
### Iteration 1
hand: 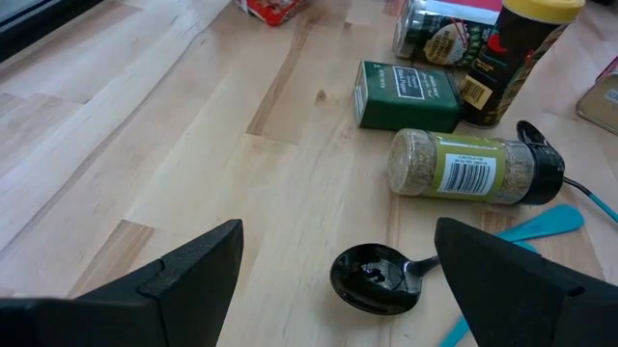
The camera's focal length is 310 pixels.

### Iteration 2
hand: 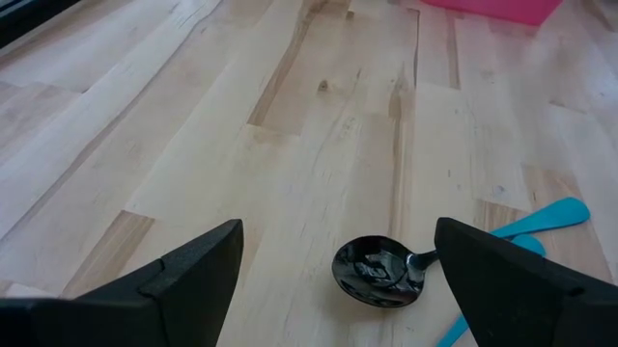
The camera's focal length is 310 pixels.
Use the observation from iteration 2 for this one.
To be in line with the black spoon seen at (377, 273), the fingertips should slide twenty-two millimetres to the right.
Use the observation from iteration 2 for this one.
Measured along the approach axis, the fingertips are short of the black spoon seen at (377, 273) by thirty-four millimetres.
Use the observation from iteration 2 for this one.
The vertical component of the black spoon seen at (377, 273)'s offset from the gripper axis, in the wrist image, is forty-four millimetres down.
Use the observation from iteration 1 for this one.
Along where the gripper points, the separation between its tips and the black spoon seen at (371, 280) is thirty-three millimetres.
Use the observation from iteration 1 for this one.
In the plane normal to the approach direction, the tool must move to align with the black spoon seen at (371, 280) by twenty millimetres to the right and forty-seven millimetres down.
